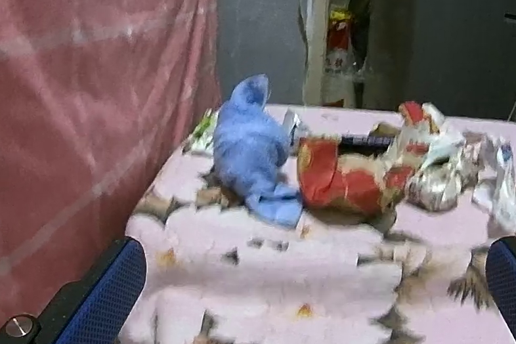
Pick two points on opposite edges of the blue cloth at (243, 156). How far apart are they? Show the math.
Physical size ≈ 6.1 cm
Endpoints: (213, 162), (290, 148)
Size in the image = √((290 − 213)² + (162 − 148)²) = 78 px
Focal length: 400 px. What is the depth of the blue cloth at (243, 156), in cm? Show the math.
Distance = focal length × physical size / size in the image = 400 × 6.1 / 78 = 31.3 cm
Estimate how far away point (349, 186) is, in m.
0.280
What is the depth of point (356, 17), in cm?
186.0
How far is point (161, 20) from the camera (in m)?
0.414
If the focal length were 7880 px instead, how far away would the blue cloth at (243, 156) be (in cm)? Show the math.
Distance = focal length × physical size / size in the image = 7880 × 6.1 / 78 = 616.3 cm
